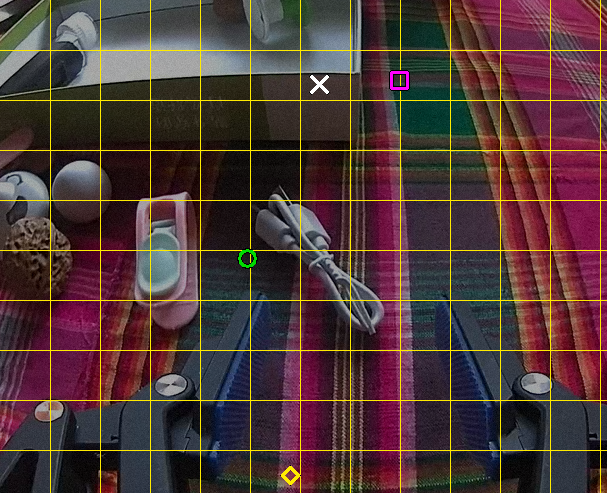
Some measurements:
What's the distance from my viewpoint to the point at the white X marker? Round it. 6 in
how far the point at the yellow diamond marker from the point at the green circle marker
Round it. 3 in
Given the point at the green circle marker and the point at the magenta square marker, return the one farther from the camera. the point at the magenta square marker
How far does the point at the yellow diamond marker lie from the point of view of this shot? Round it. 4 in
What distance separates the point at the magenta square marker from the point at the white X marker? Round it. 3 in
